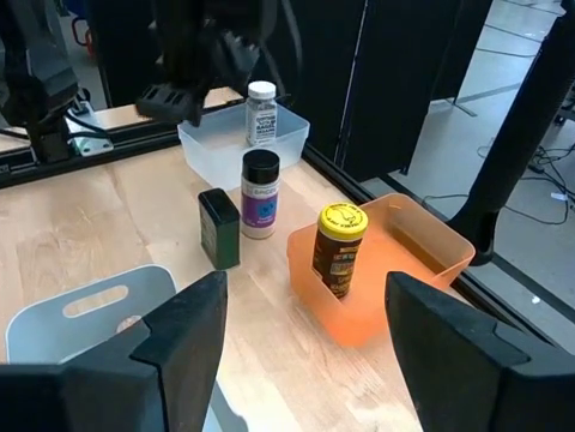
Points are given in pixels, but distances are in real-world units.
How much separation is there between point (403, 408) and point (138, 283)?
0.274 metres

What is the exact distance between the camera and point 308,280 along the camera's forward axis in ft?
1.358

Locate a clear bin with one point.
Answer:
[244, 143]

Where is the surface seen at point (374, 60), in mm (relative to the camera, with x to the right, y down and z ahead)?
(354, -638, 1608)

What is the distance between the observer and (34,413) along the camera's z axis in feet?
0.116

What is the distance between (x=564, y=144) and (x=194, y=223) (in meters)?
2.924

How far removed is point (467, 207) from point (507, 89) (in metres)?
2.260

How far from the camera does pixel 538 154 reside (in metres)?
2.514

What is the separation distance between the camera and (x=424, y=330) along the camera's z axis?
3.29 inches

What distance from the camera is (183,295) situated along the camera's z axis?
0.086 m

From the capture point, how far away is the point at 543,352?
64mm

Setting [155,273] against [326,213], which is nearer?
[155,273]

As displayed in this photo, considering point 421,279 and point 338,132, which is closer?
point 421,279

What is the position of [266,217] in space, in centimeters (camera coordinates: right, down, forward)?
(-2.7, 0.2, 49.4)

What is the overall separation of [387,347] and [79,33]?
351.3 centimetres

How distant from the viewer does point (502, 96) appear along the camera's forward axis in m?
3.201

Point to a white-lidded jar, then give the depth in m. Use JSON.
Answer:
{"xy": [261, 111], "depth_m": 0.636}

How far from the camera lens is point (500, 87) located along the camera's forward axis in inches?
131.89

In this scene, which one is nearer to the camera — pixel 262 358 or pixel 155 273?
pixel 155 273
